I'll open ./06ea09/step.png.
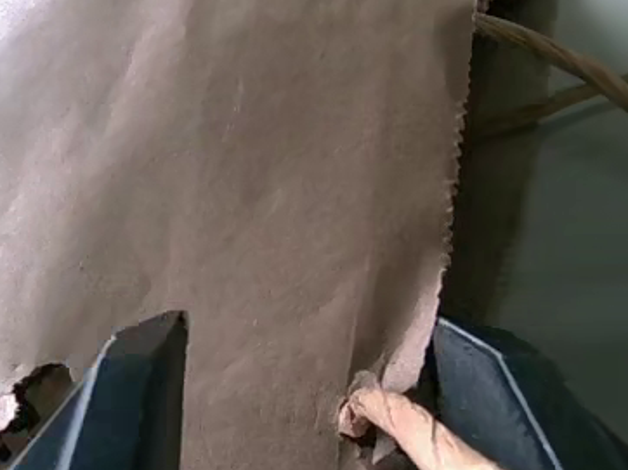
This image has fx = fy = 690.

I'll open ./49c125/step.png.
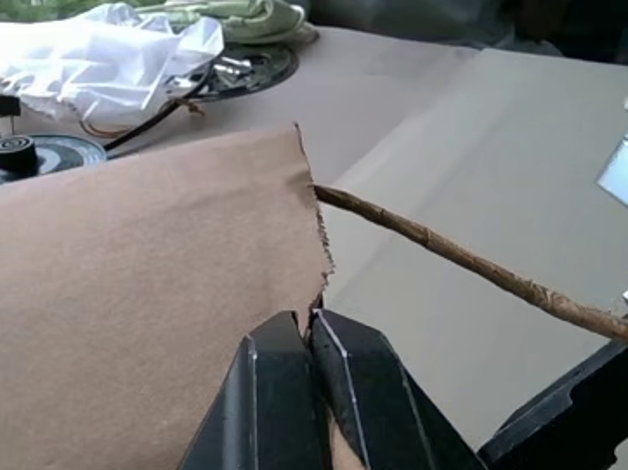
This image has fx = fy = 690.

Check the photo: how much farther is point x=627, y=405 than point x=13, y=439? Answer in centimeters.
~4.6 cm.
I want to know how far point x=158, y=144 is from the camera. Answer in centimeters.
~52.4 cm.
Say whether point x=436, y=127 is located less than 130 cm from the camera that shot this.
Yes.
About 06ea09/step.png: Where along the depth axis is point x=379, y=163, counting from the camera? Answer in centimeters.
~12.3 cm.
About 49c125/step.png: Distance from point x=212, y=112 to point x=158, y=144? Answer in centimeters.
~7.3 cm.
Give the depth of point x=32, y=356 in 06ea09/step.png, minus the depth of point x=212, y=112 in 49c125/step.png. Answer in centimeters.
-44.6 cm.
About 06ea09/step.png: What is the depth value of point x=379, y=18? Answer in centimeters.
~13.8 cm.
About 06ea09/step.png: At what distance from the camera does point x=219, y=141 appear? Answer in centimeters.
~13.8 cm.
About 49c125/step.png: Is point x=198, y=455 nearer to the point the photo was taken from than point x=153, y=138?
Yes.
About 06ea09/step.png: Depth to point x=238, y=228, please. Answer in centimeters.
~12.7 cm.
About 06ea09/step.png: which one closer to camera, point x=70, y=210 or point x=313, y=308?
Point x=313, y=308.
